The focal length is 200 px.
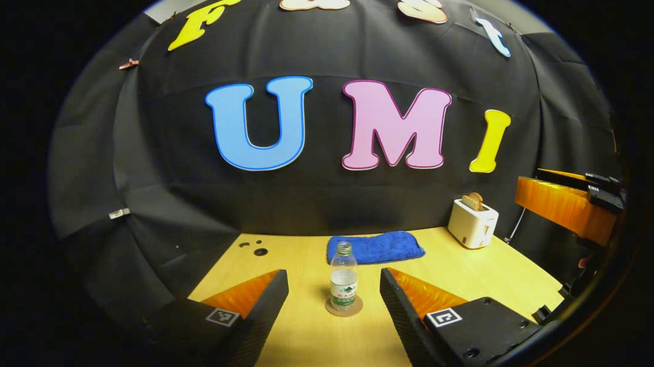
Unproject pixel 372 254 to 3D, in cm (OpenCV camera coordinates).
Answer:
(15.3, 27.7, 61.5)

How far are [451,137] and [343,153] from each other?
1.293 feet

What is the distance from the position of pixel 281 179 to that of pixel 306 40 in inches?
19.87

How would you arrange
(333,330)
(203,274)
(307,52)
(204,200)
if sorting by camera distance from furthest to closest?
(204,200)
(203,274)
(307,52)
(333,330)

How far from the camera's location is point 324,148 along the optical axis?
1.856 feet

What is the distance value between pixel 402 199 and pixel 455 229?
0.314 meters

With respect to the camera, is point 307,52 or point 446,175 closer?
point 307,52

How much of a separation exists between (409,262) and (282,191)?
0.510 m

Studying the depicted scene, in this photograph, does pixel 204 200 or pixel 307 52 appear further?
pixel 204 200

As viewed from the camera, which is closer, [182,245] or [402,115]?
[402,115]

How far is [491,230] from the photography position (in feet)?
1.775

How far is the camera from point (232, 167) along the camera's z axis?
1.891 ft

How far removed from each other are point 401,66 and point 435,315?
66.4 centimetres

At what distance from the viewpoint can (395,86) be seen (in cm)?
49.9

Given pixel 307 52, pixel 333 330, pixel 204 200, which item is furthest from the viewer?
pixel 204 200

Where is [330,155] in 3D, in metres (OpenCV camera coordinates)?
(0.011, -0.096, 0.577)

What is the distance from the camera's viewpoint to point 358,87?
49.4cm

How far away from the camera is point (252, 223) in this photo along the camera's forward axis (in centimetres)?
70.1

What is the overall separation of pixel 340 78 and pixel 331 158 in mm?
276

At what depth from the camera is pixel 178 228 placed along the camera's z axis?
61.6 cm

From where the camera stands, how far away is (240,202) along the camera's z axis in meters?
0.645

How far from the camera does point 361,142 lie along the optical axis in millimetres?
558

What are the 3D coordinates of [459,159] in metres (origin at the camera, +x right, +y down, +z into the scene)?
(0.498, -0.103, 0.612)
